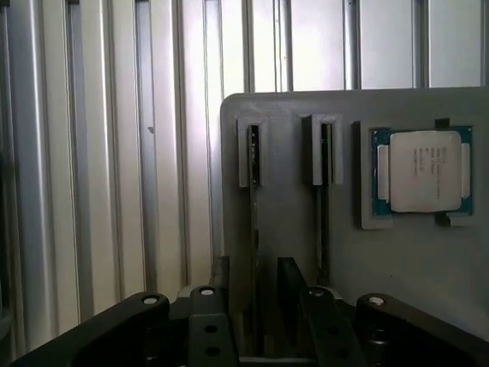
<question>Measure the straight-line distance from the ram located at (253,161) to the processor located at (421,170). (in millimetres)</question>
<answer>about 87 millimetres</answer>
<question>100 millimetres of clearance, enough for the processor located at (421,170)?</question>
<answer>yep</answer>
